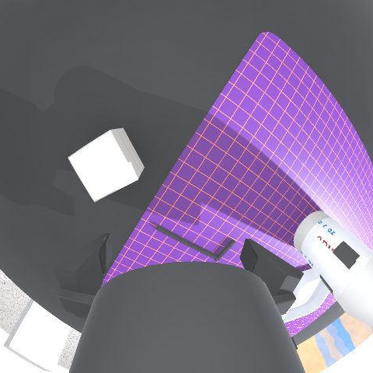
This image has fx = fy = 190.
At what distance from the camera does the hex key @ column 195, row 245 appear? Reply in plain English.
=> The distance from the camera to the hex key @ column 195, row 245 is 0.148 metres.
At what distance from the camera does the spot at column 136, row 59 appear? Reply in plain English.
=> The distance from the camera to the spot at column 136, row 59 is 0.101 metres.
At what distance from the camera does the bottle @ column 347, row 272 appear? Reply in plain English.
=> The distance from the camera to the bottle @ column 347, row 272 is 0.089 metres.
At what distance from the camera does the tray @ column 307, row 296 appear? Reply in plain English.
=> The distance from the camera to the tray @ column 307, row 296 is 0.203 metres.
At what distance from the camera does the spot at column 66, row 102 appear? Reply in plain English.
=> The distance from the camera to the spot at column 66, row 102 is 0.104 metres.
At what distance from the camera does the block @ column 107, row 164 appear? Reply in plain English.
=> The distance from the camera to the block @ column 107, row 164 is 0.093 metres.
